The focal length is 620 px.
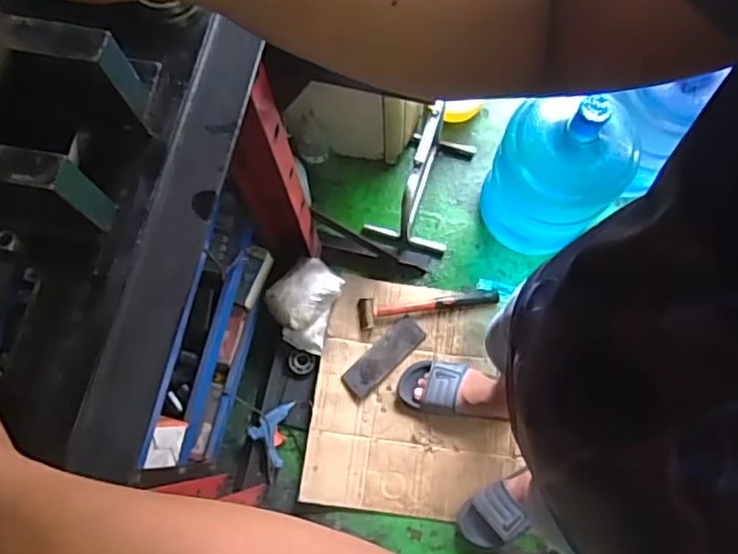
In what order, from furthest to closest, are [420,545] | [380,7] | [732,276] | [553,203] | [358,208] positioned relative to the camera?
[358,208], [420,545], [553,203], [380,7], [732,276]

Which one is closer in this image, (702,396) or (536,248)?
(702,396)

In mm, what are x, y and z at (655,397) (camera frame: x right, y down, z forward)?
(135, 57, 295)

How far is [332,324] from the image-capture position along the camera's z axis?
1.425m

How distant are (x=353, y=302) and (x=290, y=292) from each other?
16.5 cm

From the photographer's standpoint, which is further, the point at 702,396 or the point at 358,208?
the point at 358,208

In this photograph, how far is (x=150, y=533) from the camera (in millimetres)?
284

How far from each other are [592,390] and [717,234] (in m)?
0.131

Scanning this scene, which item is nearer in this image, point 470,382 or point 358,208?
point 470,382

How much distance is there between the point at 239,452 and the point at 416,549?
43.4 cm

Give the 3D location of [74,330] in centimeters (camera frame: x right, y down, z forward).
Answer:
(-17.6, 3.2, 37.5)

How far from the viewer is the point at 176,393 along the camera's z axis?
1102 millimetres

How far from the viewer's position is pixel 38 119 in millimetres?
395

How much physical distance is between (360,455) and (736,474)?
3.898ft

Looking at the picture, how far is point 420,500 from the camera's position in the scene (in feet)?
4.425

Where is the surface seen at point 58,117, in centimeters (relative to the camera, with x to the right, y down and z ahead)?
(-19.8, -10.1, 39.7)

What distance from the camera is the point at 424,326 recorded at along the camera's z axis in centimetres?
143.4

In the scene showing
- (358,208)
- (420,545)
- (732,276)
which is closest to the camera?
(732,276)

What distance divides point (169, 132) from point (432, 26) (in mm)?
192

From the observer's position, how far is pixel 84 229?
0.371 meters

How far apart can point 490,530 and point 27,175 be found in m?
1.211

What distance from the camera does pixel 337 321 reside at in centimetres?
142.8

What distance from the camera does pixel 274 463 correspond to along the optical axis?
136.3 centimetres
